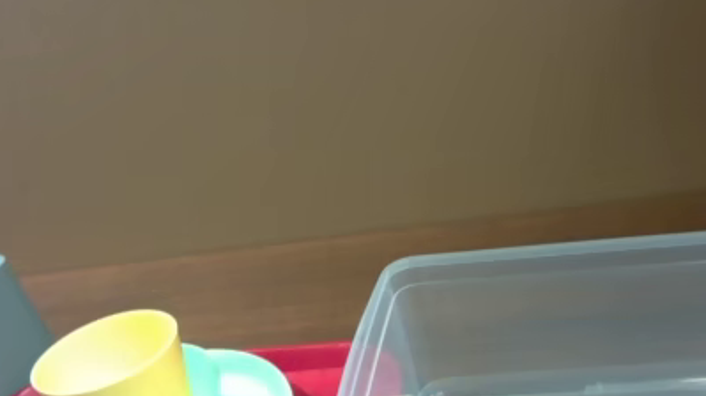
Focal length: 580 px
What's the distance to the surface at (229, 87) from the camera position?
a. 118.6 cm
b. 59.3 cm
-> b
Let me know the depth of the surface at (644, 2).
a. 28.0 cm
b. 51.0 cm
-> b
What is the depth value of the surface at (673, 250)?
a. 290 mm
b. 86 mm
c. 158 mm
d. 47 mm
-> a
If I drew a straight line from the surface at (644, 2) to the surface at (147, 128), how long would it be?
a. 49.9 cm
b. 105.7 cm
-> a
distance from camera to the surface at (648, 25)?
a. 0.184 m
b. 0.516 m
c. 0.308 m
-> b
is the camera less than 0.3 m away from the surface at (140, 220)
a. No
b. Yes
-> a
